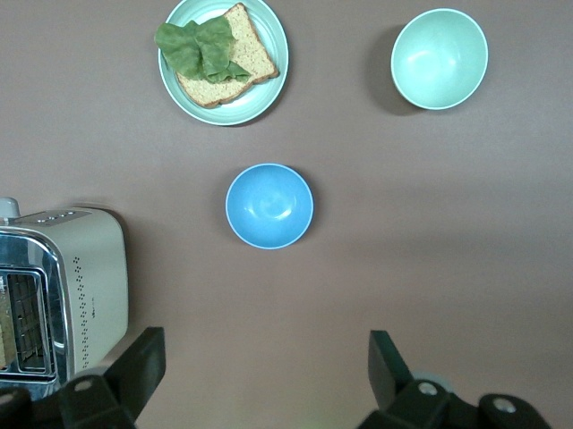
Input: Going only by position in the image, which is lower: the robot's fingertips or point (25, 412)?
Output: In the image, point (25, 412) appears lower than the robot's fingertips.
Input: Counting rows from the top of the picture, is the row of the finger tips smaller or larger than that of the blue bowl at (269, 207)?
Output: The row number is larger for the finger tips.
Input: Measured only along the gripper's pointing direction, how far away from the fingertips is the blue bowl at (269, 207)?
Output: It's 42.1 centimeters.
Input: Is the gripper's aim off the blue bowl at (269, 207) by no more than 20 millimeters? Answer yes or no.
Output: No
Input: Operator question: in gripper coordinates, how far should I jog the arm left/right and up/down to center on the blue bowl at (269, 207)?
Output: It's 2.3 centimeters left and 4.3 centimeters up in the gripper's frame.
